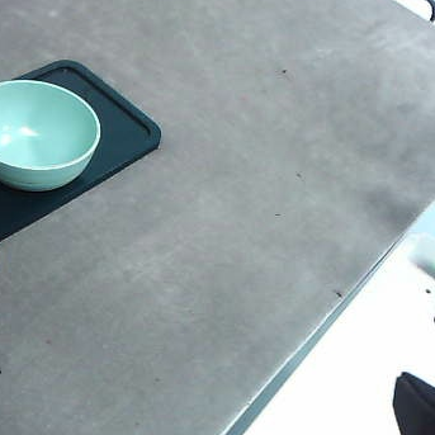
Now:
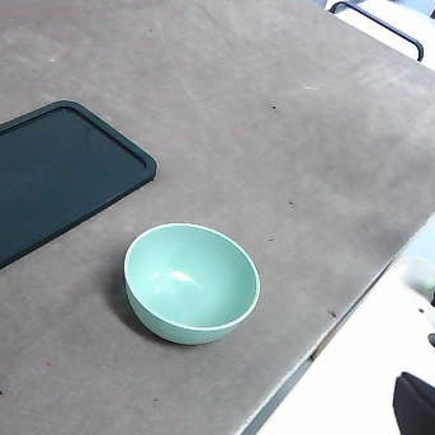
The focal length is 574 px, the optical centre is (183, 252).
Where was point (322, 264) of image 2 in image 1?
[329, 241]
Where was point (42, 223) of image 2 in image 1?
[42, 193]
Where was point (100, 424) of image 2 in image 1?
[101, 404]
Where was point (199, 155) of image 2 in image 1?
[205, 122]
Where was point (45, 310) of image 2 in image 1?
[44, 285]
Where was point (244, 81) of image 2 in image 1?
[253, 42]
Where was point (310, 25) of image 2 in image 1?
out of view
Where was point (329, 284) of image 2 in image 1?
[335, 262]
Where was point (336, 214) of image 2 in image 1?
[345, 188]
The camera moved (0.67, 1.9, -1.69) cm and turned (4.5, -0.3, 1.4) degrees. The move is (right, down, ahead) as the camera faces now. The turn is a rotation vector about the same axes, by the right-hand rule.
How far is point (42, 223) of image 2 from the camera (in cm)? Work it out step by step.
Match in image 1: (42, 193)
Lens distortion: small
With the camera's turn undone = (42, 193) rotated by (-4.5, 0.3, -1.4) degrees = (45, 242)
Disparity in y = 242 - 223 = 19 px
Pixels from centre = 242 - 252 = -10 px
Depth = (focal length × move down - pixels from centre × move ahead) / disparity = (574 × 1.9 - (-10) × (-1.69)) / 19 = (1090.6 - 16.9) / 19 = 1073.7 / 19 = 56.5 cm
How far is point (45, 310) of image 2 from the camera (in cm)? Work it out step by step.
Match in image 1: (44, 285)
Lens distortion: small
With the camera's turn undone = (44, 285) rotated by (-4.5, 0.3, -1.4) degrees = (48, 334)
Disparity in y = 334 - 310 = 24 px
Pixels from centre = 334 - 252 = 82 px
Depth = (focal length × move down - pixels from centre × move ahead) / disparity = (574 × 1.9 - 82 × (-1.69)) / 24 = (1090.6 - (-138.58)) / 24 = 1229.18 / 24 = 51.2 cm
